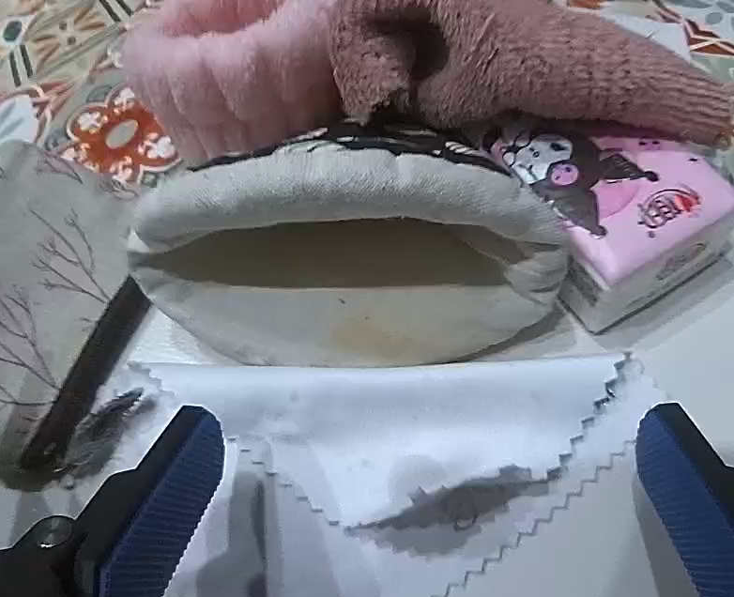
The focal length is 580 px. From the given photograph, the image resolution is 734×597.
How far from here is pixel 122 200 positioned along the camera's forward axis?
17.4 centimetres

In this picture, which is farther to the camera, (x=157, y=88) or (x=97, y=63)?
(x=97, y=63)

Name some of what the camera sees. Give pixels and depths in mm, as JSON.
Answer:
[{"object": "pink cartoon tissue pack", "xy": [635, 213], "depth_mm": 125}]

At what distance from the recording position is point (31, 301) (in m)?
0.15

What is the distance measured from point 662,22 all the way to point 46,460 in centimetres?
28.7

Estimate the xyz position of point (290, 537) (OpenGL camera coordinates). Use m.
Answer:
(-0.018, -0.054, -0.123)

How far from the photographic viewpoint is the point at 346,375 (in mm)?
133

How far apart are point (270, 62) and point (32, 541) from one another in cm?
12.8

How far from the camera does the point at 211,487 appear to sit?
0.367 ft

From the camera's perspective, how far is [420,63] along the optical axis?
138mm

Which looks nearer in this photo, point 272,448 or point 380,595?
point 380,595

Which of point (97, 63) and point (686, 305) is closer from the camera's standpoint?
point (686, 305)

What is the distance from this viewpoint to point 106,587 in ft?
0.22

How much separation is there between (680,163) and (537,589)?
0.11m

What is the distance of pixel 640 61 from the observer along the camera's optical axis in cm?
12.5

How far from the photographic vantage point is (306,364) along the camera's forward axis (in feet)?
0.45

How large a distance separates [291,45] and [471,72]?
52 millimetres

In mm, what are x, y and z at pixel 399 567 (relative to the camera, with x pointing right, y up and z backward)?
(6, -59, -117)
